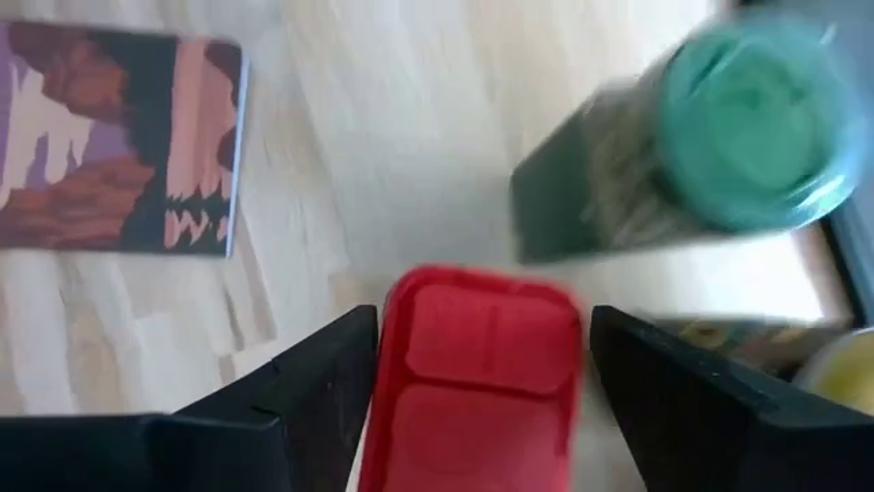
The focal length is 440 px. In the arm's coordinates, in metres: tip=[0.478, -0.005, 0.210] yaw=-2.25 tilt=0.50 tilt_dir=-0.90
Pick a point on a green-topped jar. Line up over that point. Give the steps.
Green-topped jar: at (744, 130)
Spot straight below the gripper: (489, 322)
Offset right in the image ≈ 0.040 m
Offset up in the image ≈ 0.036 m
Image right, in the arm's axes = (cos(yaw), sin(yaw)) = (cos(-2.25), sin(-2.25)) = (-0.628, -0.778)
Image up, in the arm's axes = (-sin(yaw), cos(yaw)) = (0.778, -0.628)
Move = offset right × image right + offset up × image up = 0.040 × (-0.628, -0.778) + 0.036 × (0.778, -0.628) = (0.003, -0.054) m
Target = tip + move = (0.478, -0.005) + (0.003, -0.054) = (0.481, -0.059) m
Length of the move = √(0.003² + (-0.054)²) = 0.054 m
Lined up to begin with (within 0.02 m)? 0.054 ≥ 0.02, so no
